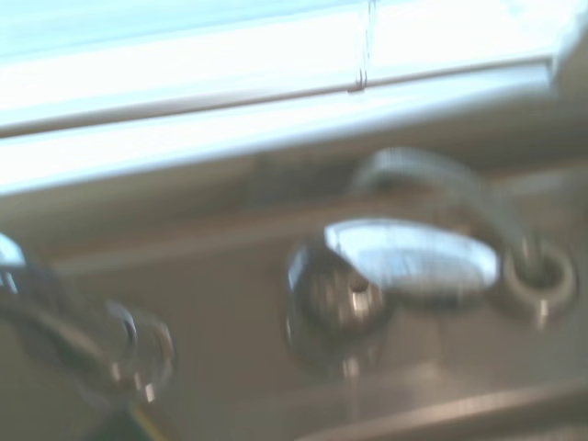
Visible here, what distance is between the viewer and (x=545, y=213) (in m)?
0.524

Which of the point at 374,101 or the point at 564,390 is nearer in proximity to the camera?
the point at 564,390

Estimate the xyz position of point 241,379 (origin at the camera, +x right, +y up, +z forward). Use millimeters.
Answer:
(-51, -133, 468)

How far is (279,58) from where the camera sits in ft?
1.735

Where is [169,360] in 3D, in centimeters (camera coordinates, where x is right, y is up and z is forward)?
(-11.3, -11.7, 47.2)

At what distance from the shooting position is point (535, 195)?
530 mm

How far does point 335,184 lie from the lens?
1.745 feet

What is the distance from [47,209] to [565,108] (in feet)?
1.686

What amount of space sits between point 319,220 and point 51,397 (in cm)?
27.5

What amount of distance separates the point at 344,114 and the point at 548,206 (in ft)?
0.705

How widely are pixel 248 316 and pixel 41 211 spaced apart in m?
0.220

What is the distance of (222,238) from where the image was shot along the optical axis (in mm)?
513

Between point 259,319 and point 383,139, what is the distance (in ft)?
0.704

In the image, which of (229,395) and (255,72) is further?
(255,72)

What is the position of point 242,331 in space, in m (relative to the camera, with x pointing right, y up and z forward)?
(-0.052, -0.094, 0.483)

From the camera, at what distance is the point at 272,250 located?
509 mm

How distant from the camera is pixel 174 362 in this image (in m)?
0.474

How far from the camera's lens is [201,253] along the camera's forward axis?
0.508 meters

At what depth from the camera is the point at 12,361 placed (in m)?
0.476

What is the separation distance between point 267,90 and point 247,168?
3.12 inches
